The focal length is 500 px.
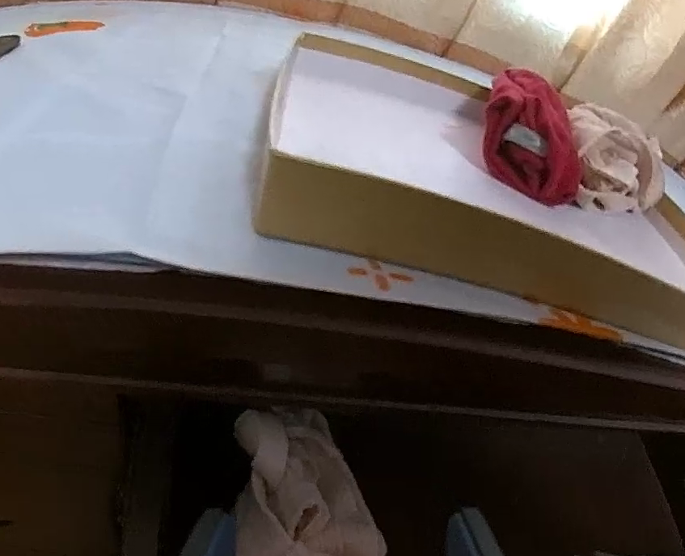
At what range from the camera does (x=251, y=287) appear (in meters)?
0.140

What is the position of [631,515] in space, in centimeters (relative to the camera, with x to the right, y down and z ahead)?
(22.1, 16.7, 29.5)

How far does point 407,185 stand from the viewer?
0.480 feet

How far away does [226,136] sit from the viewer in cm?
21.0

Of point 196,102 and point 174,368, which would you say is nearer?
point 174,368

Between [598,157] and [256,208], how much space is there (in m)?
0.220

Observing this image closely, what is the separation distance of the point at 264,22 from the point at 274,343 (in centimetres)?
47.2

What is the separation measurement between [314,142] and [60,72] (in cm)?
17.3

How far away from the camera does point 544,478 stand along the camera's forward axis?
30.1 centimetres

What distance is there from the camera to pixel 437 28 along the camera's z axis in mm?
606

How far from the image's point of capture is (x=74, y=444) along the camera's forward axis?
0.725 ft

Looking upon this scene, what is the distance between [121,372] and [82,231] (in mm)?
49

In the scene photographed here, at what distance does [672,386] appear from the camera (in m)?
0.183

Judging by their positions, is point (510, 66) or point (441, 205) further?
point (510, 66)

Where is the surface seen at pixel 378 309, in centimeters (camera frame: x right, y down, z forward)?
(1.1, 1.0, 14.9)

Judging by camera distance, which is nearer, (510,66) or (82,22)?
(82,22)

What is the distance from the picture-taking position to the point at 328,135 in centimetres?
24.1

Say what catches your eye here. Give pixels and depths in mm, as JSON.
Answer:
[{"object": "table", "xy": [31, 167], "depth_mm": 158}, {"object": "beige roll", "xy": [618, 163], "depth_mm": 262}, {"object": "shallow box", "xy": [436, 224], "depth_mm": 153}, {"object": "red roll", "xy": [529, 139], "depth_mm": 242}]
